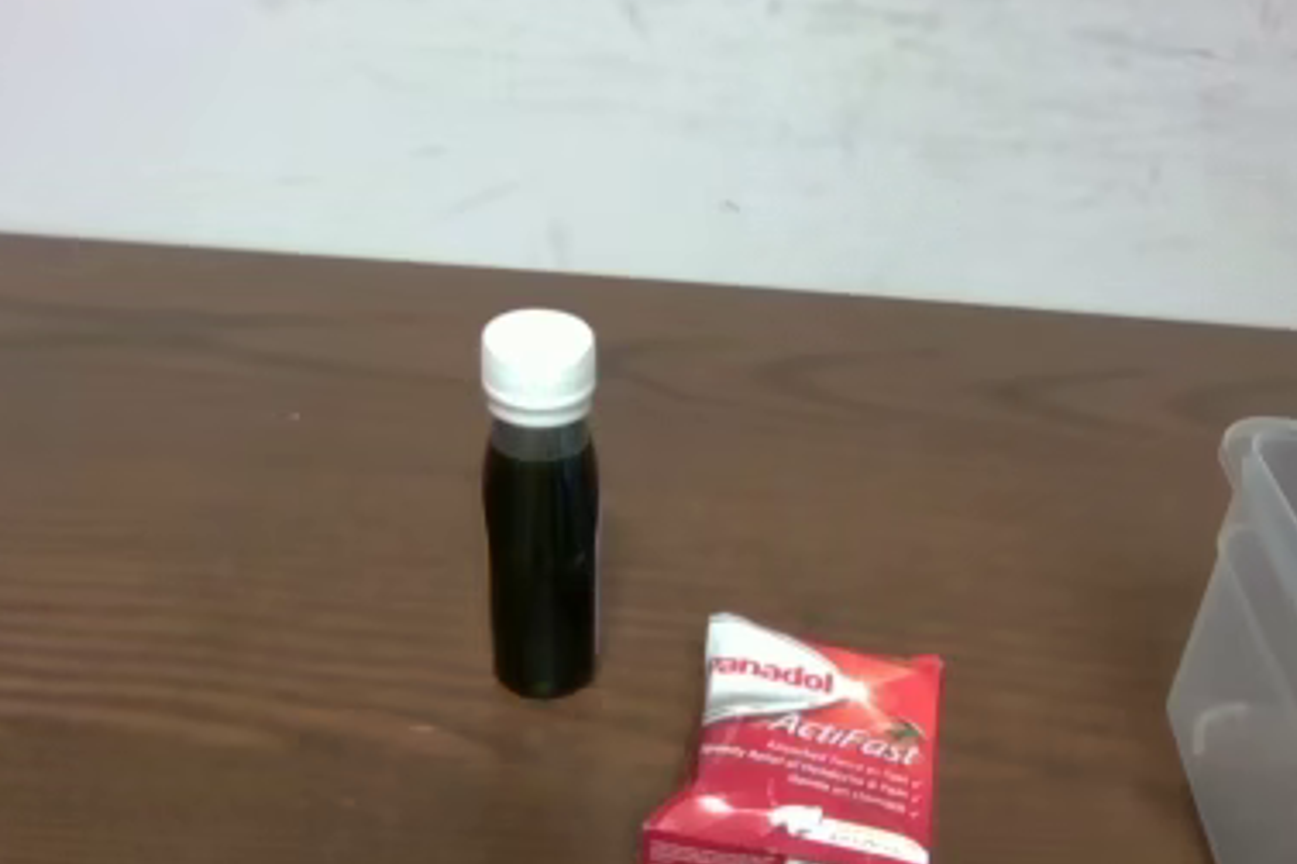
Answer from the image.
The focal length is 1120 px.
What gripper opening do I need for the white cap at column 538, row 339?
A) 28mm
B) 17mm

A

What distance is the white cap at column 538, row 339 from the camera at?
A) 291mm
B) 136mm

A

